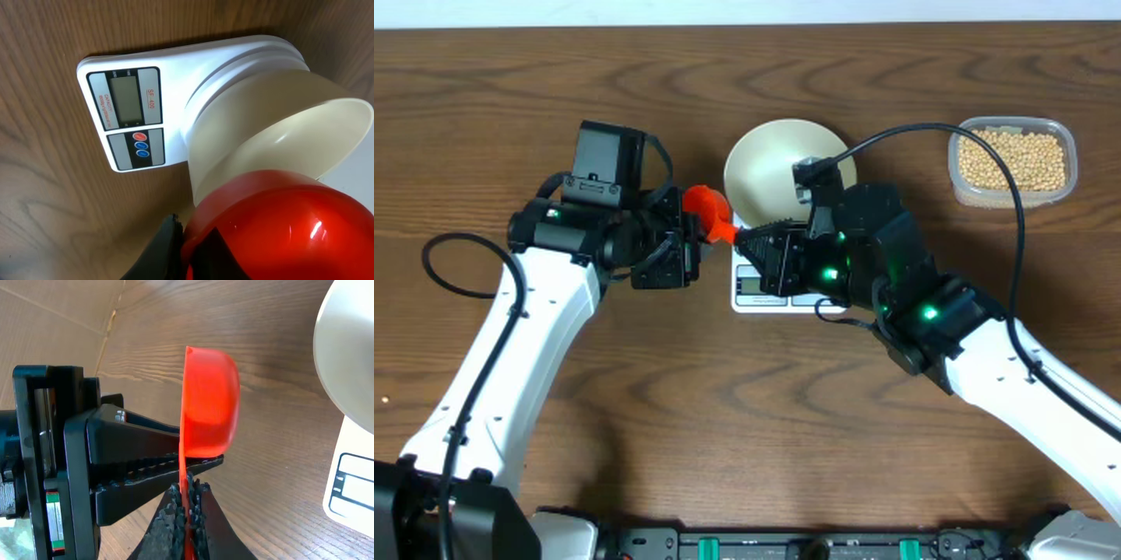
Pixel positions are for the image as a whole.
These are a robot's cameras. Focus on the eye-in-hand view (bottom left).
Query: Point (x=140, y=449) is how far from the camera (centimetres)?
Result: Point (x=140, y=449) sits about 12.2 centimetres away.
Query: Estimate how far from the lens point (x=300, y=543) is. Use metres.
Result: I'd estimate 0.254 metres.
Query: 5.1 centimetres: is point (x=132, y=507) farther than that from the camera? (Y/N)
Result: Y.
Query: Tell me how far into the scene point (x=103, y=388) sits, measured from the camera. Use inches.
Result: I'd estimate 28.0 inches.
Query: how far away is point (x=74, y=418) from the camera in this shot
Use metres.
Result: Its depth is about 0.109 metres.
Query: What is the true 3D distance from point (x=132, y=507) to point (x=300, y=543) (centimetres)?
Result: 20.7 centimetres
